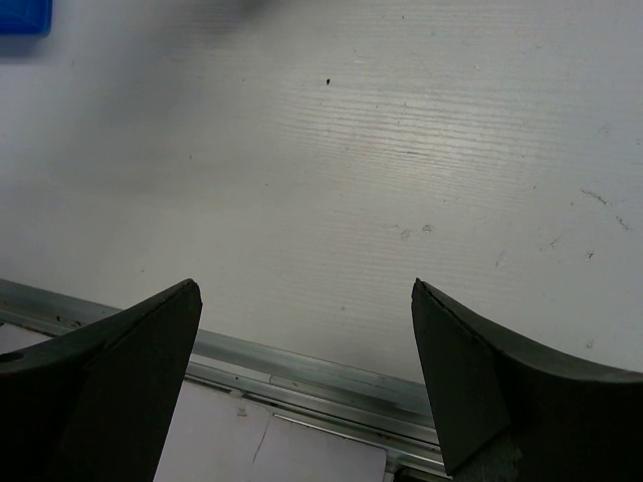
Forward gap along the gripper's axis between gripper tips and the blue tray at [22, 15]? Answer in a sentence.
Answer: The along-axis distance from the fingertips to the blue tray at [22, 15] works out to 26.9 cm.
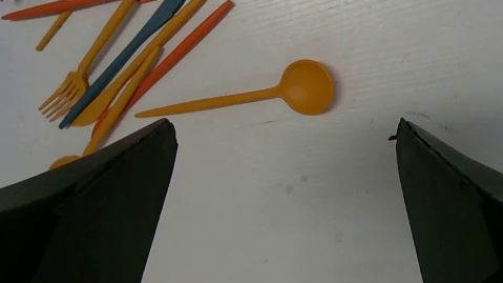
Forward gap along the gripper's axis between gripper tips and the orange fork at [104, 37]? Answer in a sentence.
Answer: The along-axis distance from the fingertips to the orange fork at [104, 37] works out to 15.9 cm.
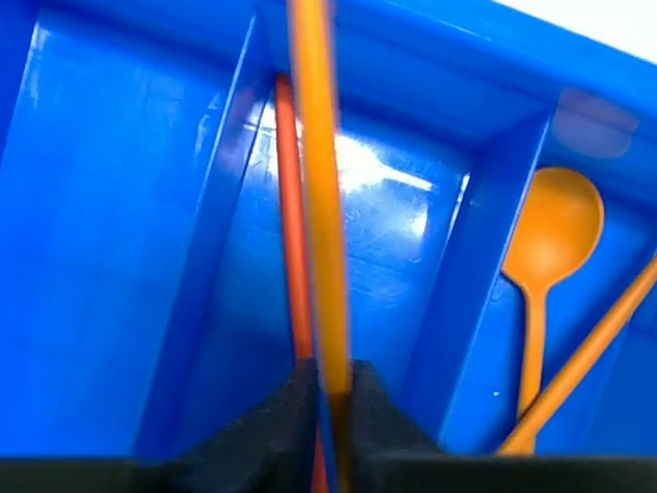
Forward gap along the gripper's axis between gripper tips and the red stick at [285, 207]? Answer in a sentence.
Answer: The along-axis distance from the fingertips to the red stick at [285, 207] works out to 7.1 cm.
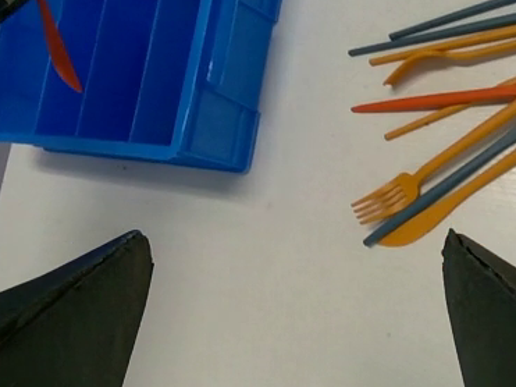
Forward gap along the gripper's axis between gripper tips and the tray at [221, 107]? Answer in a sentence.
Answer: The along-axis distance from the fingertips to the tray at [221, 107] works out to 23.5 cm.
